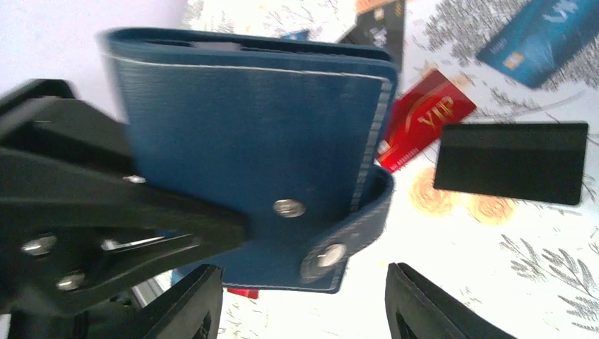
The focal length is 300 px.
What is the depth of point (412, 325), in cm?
7.6
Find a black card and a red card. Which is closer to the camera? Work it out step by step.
Black card: at (512, 162), depth: about 20.5 cm
Red card: at (431, 116), depth: about 24.9 cm
Depths: 20.5 < 24.9
Closer to the camera: black card
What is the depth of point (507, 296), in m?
0.19
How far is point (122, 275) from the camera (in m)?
0.11
